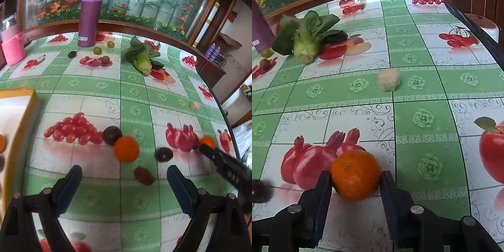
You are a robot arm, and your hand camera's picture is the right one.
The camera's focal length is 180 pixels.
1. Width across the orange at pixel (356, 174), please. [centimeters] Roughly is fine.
Around 3 cm.
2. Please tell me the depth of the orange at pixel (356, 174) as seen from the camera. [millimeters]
Around 105 mm.
